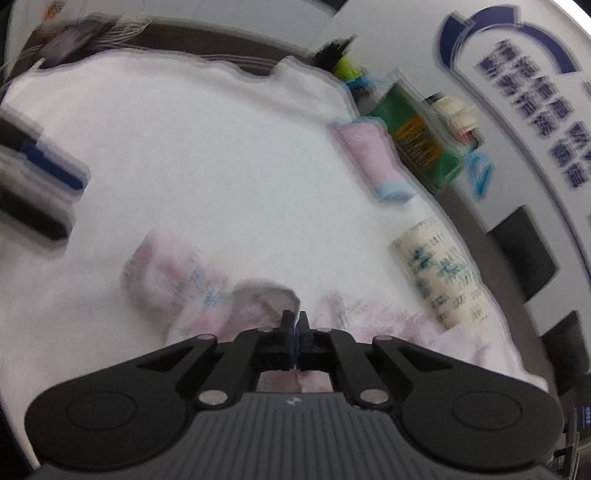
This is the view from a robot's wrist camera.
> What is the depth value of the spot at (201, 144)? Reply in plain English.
In this image, the depth of the spot at (201, 144) is roughly 29.0 cm.
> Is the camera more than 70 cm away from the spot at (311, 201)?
No
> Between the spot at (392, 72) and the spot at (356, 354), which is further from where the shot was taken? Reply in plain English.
Measured from the camera, the farther of the spot at (356, 354) and the spot at (392, 72) is the spot at (392, 72).
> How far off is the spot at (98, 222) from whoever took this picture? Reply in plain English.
The estimated depth of the spot at (98, 222) from the camera is 18.0 cm.
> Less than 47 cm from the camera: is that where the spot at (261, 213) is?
Yes
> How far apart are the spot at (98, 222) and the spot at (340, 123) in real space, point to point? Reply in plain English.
Straight-line distance, the spot at (98, 222) to the spot at (340, 123): 43.0 cm.
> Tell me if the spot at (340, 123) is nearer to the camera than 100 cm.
Yes
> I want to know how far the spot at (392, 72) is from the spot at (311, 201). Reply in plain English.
Going straight from the spot at (392, 72) to the spot at (311, 201) covers 261.8 cm.
